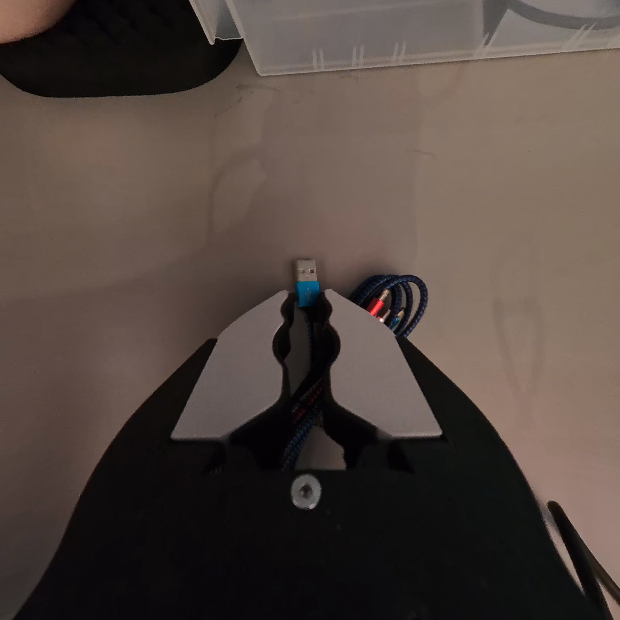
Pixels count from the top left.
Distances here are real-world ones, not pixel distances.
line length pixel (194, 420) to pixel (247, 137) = 17.0 centimetres.
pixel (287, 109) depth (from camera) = 16.4 centimetres.
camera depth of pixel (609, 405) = 13.1 centimetres.
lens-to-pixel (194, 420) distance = 6.8 centimetres.
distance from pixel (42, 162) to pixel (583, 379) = 35.6 centimetres.
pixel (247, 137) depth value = 16.6 centimetres.
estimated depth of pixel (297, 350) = 15.0 centimetres.
